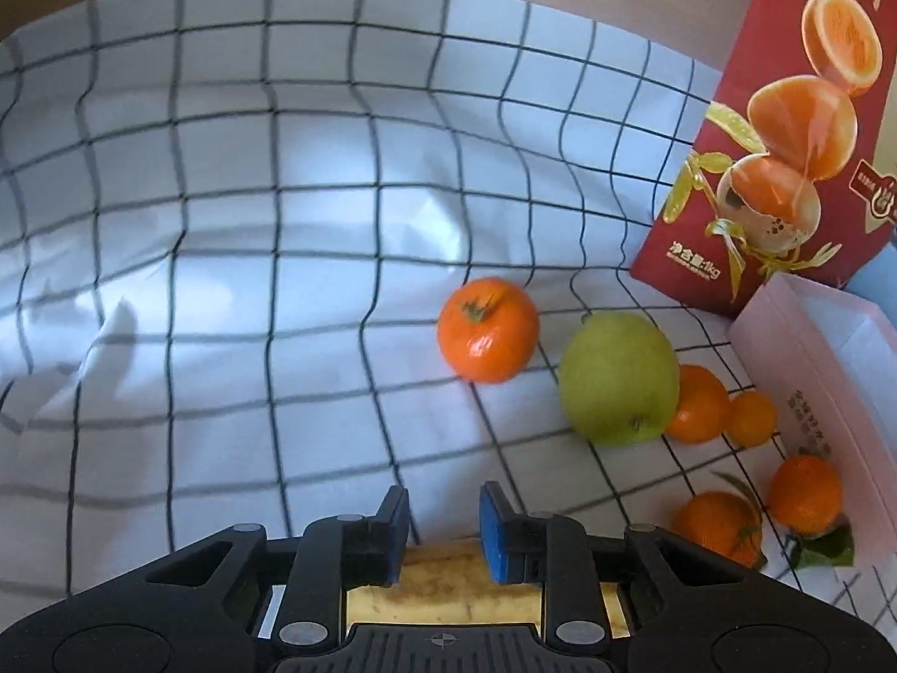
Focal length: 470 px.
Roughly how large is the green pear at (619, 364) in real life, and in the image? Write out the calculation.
Physical size ≈ 5.9 cm
Endpoints: (619, 311), (619, 445)
Apparent size = 445 - 311 = 134 px
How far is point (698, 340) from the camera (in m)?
0.290
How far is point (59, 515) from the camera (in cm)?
13.3
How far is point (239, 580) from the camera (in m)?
0.075
